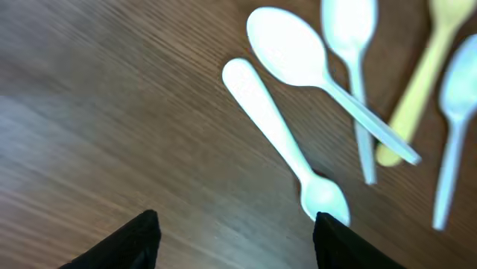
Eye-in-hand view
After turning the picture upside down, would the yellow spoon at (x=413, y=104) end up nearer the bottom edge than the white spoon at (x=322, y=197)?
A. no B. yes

B.

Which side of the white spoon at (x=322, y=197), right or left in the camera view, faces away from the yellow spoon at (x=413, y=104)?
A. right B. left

B.

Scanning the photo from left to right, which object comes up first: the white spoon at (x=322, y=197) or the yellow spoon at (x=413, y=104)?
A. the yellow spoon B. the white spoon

B.

